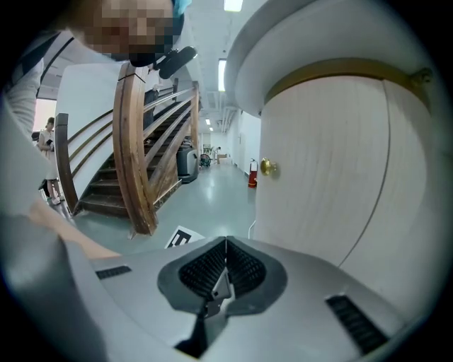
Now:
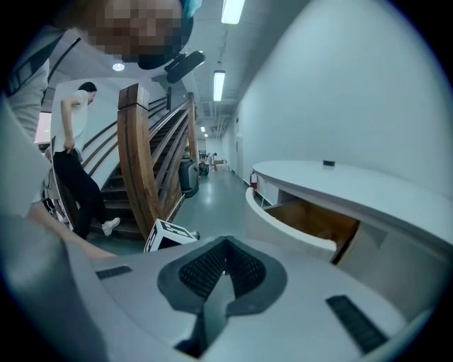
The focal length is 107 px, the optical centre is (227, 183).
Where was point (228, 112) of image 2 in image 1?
[233, 103]
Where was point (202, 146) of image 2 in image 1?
[206, 140]
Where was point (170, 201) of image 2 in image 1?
[163, 181]
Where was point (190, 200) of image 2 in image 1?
[186, 186]
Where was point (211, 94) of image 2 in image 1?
[216, 83]
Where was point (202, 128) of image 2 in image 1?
[207, 121]
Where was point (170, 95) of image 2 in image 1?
[177, 86]
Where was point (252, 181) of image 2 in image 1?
[252, 169]
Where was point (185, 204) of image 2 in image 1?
[180, 189]
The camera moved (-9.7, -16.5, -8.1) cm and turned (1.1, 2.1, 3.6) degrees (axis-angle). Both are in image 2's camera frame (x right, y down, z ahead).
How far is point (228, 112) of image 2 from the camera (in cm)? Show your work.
Same point in image 1: (233, 103)
Lens distortion: too large to triangulate
Estimated depth ≈ 319.3 cm
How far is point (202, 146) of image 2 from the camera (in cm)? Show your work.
Same point in image 1: (206, 140)
Lens distortion: small
With the camera's turn undone = (206, 140) rotated by (-1.1, -2.1, -3.6) degrees = (199, 144)
Parallax in x = 199 − 202 = -3 px, too small to triangulate
Estimated depth ≈ 404.3 cm
